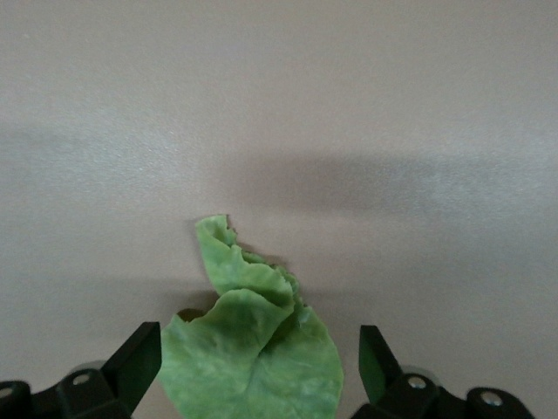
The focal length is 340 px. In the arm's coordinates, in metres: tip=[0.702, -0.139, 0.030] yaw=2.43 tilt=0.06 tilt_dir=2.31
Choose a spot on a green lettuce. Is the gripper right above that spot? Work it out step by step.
Green lettuce: pixel (258, 358)
Spot straight below the gripper: (260, 330)
Gap right in the picture ≈ -0.002 m
Gap up in the picture ≈ -0.021 m
Picture right, in the arm's axes = (cos(yaw), sin(yaw)) = (cos(2.43), sin(2.43)) = (-0.757, 0.653)
Picture up, in the arm's axes = (-sin(yaw), cos(yaw)) = (-0.653, -0.757)
Move = gap right × picture right + gap up × picture up = -0.002 × (-0.757, 0.653) + (-0.021) × (-0.653, -0.757) = (0.015, 0.015) m
Target = tip + move = (0.702, -0.139) + (0.015, 0.015) = (0.717, -0.124) m
Length of the move = √(0.015² + 0.015²) = 0.021 m
Lined up (within 0.02 m)? 0.021 ≥ 0.02, so no
